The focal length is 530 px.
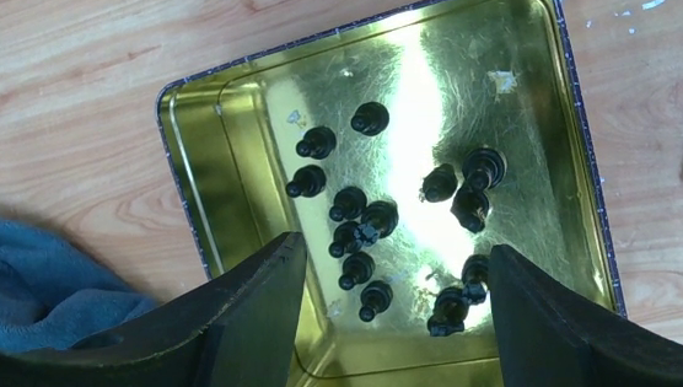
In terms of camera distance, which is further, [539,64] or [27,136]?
[27,136]

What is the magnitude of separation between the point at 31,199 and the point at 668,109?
0.354 meters

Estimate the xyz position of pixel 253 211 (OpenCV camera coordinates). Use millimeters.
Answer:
(-45, 10, 287)

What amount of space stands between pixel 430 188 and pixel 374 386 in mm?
109

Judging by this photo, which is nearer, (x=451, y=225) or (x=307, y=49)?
(x=307, y=49)

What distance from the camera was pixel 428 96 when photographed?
9.60 inches

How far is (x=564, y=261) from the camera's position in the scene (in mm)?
240

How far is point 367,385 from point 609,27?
0.208m

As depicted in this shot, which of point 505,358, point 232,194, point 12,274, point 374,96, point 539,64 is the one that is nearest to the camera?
point 505,358

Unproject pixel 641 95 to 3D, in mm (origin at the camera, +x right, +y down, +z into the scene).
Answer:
(131, -43, 218)

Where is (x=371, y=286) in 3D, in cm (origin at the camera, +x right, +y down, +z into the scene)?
(1.6, 4.8, 27.1)

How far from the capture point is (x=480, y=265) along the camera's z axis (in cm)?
24.6

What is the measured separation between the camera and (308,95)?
263mm

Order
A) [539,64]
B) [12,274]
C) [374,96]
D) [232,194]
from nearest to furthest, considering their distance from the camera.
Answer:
[539,64]
[374,96]
[232,194]
[12,274]

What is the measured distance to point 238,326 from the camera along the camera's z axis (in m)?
0.092

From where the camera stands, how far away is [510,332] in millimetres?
114

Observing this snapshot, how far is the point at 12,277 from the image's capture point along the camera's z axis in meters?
0.324

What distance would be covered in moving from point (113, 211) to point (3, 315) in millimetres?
74

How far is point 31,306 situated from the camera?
1.010 feet

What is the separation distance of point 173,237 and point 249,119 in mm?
88

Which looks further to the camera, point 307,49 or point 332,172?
point 332,172

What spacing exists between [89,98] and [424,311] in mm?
219

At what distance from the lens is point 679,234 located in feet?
0.737
